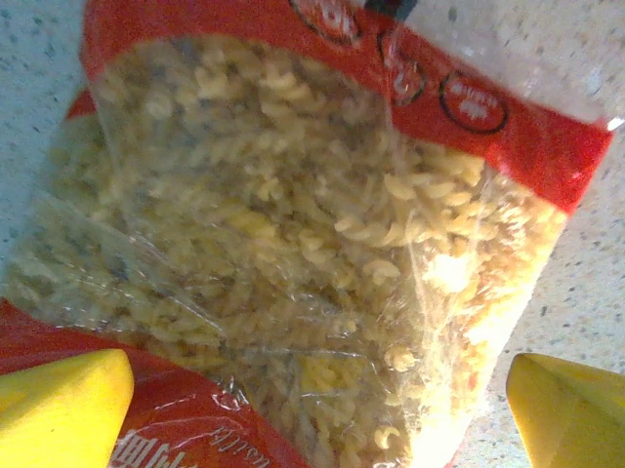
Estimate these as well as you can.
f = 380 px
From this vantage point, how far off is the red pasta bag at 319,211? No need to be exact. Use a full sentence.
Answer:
The z-distance from the camera to the red pasta bag at 319,211 is 0.10 m.
